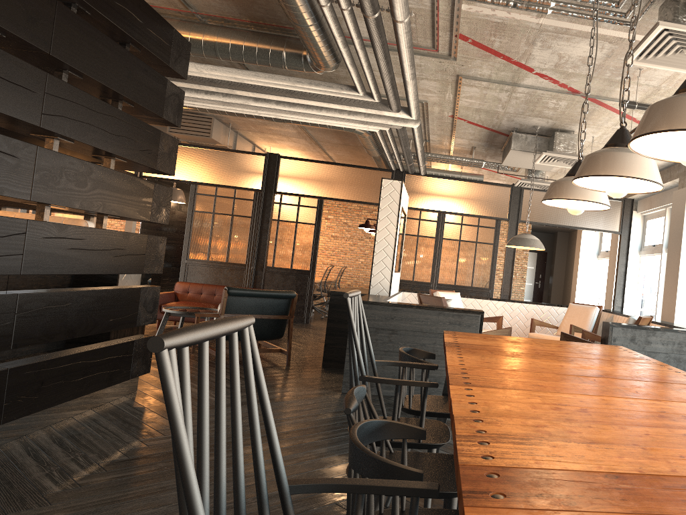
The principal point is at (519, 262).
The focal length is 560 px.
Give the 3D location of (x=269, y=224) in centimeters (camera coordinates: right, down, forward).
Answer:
(-394, -61, 878)

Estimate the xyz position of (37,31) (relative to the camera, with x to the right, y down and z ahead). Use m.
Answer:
(-2.44, -1.17, 2.81)

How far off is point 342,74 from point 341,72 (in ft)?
0.20

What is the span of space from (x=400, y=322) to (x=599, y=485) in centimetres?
416

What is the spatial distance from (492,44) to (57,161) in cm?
311

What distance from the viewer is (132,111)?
13.2 feet

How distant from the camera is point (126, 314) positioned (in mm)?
3912

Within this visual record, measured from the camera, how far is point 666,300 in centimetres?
799

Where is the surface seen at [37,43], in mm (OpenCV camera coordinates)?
(-2445, -1109, 2823)

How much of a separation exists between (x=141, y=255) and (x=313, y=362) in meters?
2.52

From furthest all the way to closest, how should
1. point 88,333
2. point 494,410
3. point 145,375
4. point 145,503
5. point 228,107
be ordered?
1. point 228,107
2. point 145,375
3. point 88,333
4. point 145,503
5. point 494,410

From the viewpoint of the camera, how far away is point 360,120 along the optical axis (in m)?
6.17

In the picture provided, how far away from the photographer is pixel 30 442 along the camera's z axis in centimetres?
302

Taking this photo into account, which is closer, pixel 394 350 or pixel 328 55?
pixel 328 55

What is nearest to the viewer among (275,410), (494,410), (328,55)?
(494,410)

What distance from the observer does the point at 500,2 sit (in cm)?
355

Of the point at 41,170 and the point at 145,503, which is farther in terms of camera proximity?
the point at 41,170

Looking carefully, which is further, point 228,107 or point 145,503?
point 228,107

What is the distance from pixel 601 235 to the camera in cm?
1329

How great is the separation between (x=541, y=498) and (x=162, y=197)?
441 centimetres

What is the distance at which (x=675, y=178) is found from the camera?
8.29 meters

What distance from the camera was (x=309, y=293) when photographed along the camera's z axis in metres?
9.89

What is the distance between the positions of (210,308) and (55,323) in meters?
4.36
